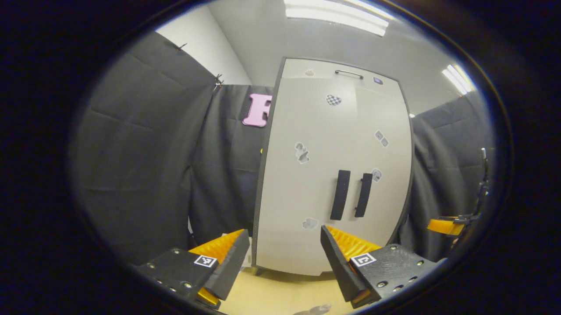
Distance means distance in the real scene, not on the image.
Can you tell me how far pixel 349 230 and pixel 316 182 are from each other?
0.20 metres

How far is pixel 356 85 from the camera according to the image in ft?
1.19

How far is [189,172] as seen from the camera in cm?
85.2

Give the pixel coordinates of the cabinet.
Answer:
[307,245]

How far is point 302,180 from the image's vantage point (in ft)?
1.15

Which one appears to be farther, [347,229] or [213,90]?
[213,90]

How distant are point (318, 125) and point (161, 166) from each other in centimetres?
85.2

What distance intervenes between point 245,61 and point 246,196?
2.52m

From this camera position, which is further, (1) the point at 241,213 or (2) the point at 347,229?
(1) the point at 241,213

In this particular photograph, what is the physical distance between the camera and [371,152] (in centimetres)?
33.5

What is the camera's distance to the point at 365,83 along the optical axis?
1.184 ft

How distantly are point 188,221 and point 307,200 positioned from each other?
100.0 cm

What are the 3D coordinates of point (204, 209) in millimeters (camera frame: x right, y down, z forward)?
(-558, 417, 842)

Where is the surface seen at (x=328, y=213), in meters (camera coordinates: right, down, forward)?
(0.124, 0.163, 0.329)

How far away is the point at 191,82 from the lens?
732mm

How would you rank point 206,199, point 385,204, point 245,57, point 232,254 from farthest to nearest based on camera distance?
point 245,57, point 206,199, point 385,204, point 232,254

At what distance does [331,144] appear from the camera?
34.9 centimetres

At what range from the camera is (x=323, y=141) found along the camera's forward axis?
13.86 inches
